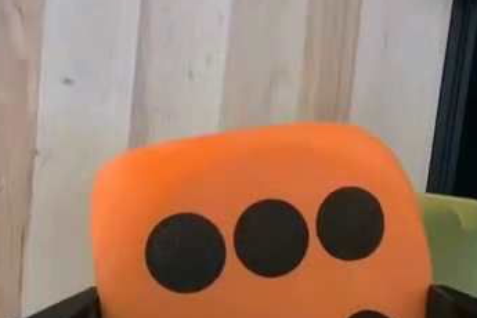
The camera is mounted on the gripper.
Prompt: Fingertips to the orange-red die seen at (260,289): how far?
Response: Around 0.6 inches

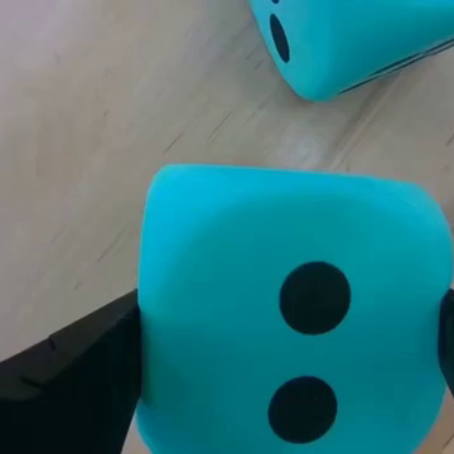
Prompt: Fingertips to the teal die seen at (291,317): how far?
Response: Around 0.7 inches

